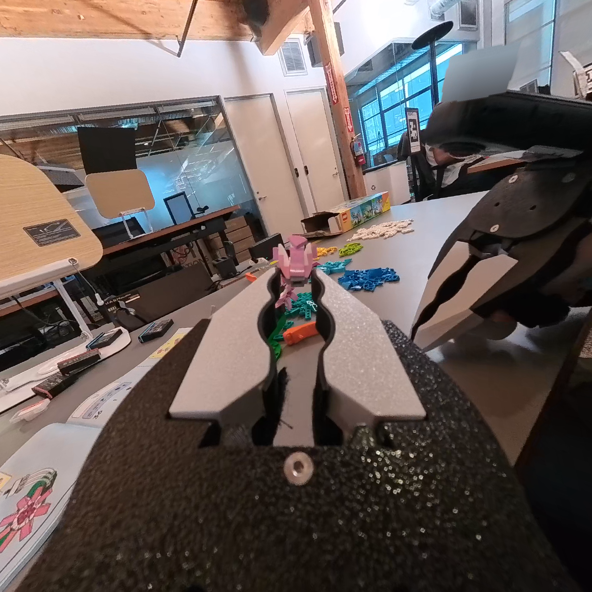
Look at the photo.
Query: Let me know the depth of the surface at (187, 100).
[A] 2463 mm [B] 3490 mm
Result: [B] 3490 mm
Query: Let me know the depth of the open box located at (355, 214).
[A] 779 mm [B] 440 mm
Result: [A] 779 mm
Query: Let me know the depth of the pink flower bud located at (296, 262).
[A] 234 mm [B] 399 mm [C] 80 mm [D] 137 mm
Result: [D] 137 mm
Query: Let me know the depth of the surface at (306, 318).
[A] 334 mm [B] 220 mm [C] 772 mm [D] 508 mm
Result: [A] 334 mm
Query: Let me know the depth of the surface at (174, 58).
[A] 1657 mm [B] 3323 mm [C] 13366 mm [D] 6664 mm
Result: [B] 3323 mm
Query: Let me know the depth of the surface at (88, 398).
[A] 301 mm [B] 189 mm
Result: [A] 301 mm
